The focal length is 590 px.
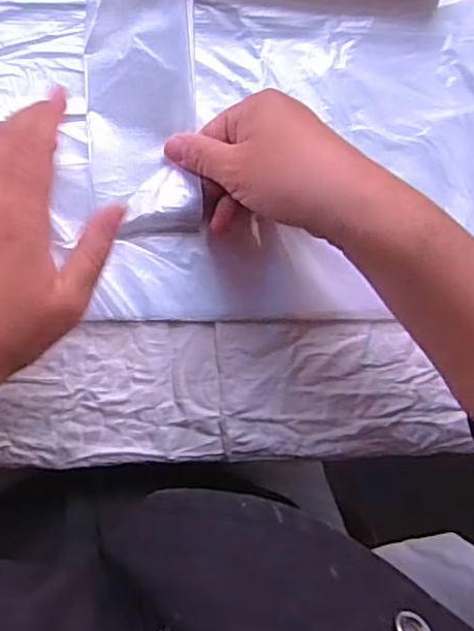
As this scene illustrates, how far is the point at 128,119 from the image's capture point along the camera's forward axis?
322 millimetres

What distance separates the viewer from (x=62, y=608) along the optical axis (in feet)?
0.75

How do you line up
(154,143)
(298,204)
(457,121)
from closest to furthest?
(298,204), (154,143), (457,121)

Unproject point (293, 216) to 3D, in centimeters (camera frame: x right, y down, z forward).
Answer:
(2.5, -5.0, 28.9)

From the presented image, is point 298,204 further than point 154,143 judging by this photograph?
No

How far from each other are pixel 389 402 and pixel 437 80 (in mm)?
204

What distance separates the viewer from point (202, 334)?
1.144ft

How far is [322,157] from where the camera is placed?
283mm

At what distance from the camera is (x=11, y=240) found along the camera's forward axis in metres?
0.24

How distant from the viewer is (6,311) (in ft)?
0.80

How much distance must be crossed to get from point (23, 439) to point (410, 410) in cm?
23.3

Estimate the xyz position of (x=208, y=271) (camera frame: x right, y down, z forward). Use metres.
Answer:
(-0.020, -0.028, 0.344)

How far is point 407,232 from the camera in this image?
0.28 meters

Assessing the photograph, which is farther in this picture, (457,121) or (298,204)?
(457,121)

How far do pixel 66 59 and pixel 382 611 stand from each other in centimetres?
29.5

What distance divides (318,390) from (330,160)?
0.482ft

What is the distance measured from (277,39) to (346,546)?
28.8cm

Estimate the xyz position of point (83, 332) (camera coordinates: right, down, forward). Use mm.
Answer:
(-89, 8, 326)

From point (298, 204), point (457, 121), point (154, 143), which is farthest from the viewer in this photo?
point (457, 121)

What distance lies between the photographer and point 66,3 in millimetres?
311

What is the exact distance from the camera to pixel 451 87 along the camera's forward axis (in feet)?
1.28

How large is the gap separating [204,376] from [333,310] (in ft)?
0.29
